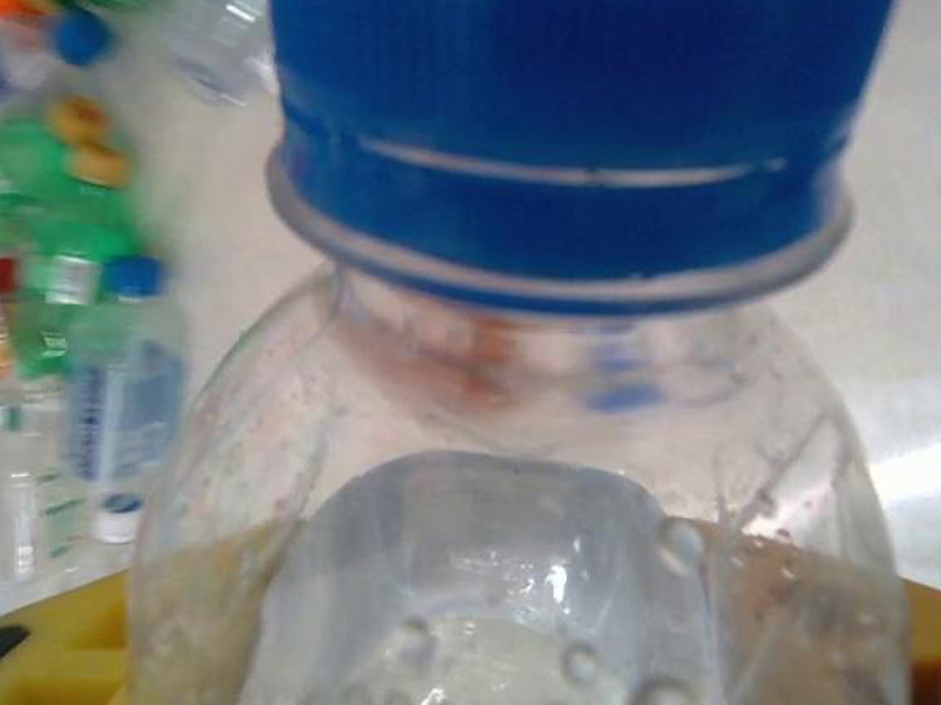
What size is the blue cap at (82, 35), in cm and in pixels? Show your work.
True size ≈ 3.4 cm
Edges: (61, 57), (101, 17)
Apparent size = √((101 - 61)² + (57 - 17)²) = 57 px
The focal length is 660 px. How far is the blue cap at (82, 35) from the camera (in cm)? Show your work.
Depth = focal length × true size / apparent size = 660 × 3.4 / 57 = 39.4 cm
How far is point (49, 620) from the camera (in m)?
0.065
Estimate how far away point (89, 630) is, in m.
0.064
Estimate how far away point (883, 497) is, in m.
0.271
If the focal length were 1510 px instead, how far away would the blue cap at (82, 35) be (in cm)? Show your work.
Depth = focal length × true size / apparent size = 1510 × 3.4 / 57 = 90.1 cm
